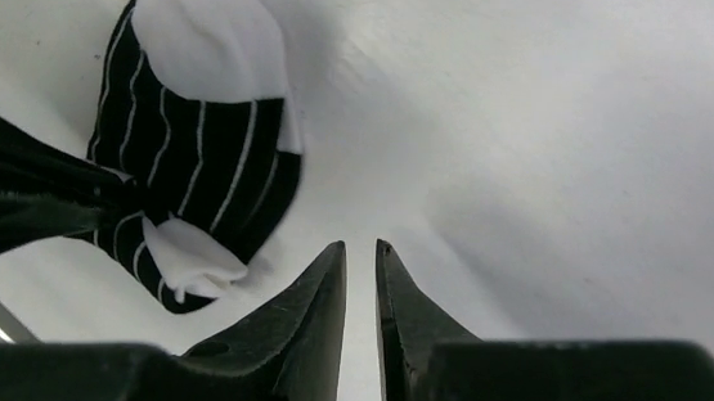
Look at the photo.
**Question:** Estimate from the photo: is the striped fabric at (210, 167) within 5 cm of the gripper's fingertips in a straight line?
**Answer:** No.

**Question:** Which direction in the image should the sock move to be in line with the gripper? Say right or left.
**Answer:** Right.

